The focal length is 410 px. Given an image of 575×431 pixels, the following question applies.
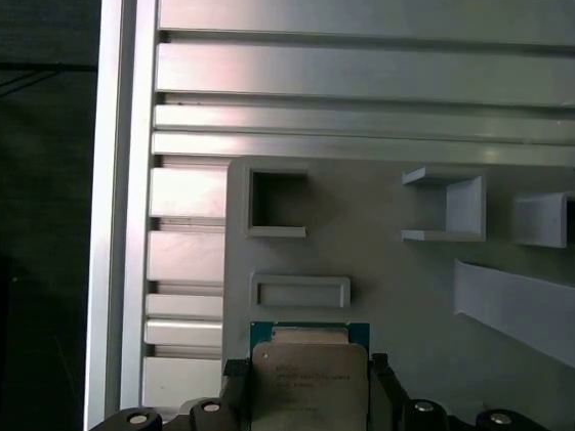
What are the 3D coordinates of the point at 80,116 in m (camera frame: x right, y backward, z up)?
(-0.576, -1.117, 0.277)

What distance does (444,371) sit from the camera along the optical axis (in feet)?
0.816

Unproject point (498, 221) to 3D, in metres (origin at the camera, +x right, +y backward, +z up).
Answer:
(0.130, -0.250, -0.004)

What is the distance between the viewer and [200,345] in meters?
0.255

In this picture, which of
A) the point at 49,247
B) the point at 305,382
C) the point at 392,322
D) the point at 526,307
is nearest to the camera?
the point at 305,382

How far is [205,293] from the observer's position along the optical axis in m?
0.257

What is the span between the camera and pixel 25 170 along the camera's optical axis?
3.649 ft

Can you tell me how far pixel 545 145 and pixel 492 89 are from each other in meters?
0.049

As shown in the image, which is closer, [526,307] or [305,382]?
[305,382]

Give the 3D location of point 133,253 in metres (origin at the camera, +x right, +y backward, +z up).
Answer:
(-0.097, -0.256, -0.024)

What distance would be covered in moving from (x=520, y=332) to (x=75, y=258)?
1.151 m

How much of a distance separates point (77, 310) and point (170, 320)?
1.000 metres

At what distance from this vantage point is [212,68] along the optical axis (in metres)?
0.257

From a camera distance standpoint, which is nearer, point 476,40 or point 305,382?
point 305,382

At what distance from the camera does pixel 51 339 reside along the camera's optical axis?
1.096 m

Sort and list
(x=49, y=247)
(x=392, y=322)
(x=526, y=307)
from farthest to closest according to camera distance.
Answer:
1. (x=49, y=247)
2. (x=392, y=322)
3. (x=526, y=307)

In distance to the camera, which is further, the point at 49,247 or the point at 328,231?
the point at 49,247

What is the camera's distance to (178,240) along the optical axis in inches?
10.10

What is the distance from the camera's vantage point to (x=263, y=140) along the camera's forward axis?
10.15 inches

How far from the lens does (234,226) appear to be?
0.817 feet

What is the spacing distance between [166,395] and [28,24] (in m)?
1.273

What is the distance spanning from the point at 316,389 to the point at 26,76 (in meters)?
1.182

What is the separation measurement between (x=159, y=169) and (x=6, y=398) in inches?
47.27
